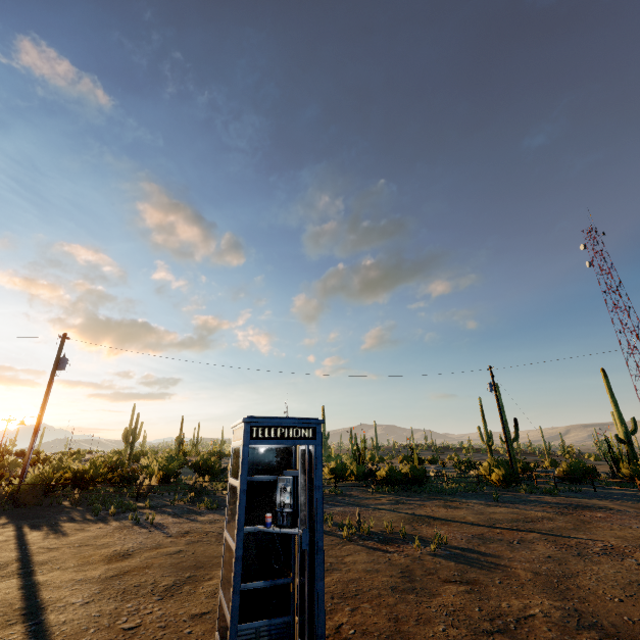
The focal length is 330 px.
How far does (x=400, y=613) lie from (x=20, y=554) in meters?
8.80

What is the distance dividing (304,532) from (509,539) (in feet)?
29.1

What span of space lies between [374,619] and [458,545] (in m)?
5.04

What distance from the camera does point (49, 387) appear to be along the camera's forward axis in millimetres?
17258

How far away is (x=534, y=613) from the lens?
16.3 ft

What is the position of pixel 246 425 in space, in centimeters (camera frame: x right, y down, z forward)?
(-86, 128, 382)

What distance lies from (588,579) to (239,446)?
749 cm

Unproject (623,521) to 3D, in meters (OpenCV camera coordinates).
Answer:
(10.80, 7.30, 11.66)

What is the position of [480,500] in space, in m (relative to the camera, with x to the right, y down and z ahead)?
(8.18, 9.43, 16.68)

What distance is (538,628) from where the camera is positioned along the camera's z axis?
460cm

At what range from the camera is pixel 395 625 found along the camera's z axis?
4.68 meters

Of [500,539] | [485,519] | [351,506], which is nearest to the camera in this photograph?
[500,539]

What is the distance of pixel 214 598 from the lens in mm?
5548

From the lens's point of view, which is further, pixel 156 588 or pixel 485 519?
pixel 485 519

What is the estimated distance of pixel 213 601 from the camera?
5.43m

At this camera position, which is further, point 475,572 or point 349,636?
point 475,572

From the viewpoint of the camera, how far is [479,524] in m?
11.3

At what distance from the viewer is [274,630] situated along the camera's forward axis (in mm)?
3971

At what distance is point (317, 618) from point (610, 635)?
433cm

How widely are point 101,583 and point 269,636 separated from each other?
14.4 feet

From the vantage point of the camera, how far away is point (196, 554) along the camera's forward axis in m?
8.00

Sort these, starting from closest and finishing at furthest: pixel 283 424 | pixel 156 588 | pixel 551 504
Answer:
pixel 283 424 → pixel 156 588 → pixel 551 504
